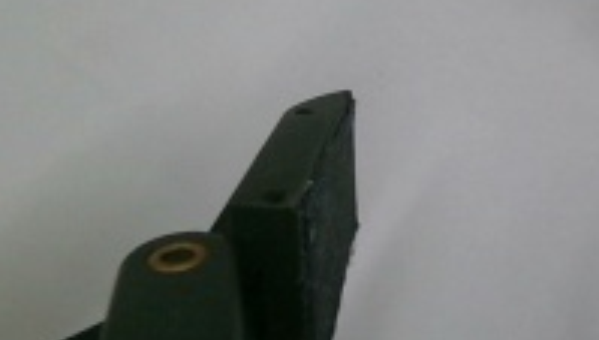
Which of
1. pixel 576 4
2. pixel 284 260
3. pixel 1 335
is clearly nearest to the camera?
pixel 284 260

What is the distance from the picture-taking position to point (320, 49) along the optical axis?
0.191 metres

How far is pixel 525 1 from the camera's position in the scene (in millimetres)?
207

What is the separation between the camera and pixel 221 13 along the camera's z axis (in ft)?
0.632

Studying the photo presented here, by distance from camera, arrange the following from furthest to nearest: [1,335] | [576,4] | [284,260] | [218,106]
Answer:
1. [576,4]
2. [218,106]
3. [1,335]
4. [284,260]

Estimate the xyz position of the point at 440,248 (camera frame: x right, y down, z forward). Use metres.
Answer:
(0.037, 0.021, 0.170)

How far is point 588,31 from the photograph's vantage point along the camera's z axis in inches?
8.08

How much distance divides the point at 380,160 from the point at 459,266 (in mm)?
35

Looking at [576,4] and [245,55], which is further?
[576,4]

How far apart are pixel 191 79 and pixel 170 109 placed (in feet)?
0.034

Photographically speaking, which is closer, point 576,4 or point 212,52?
point 212,52

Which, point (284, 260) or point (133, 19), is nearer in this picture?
point (284, 260)

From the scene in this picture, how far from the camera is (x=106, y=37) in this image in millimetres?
186

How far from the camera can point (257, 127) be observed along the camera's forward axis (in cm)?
17.9

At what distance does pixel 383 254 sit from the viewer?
168mm

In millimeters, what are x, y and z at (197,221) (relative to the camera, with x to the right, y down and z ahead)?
(-24, 12, 167)

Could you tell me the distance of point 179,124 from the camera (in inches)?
6.97

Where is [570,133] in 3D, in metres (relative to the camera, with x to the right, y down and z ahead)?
(0.082, -0.011, 0.188)

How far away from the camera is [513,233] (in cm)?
17.3

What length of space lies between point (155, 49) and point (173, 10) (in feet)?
0.045

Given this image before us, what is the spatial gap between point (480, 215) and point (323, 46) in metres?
0.066

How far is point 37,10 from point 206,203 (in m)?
0.070
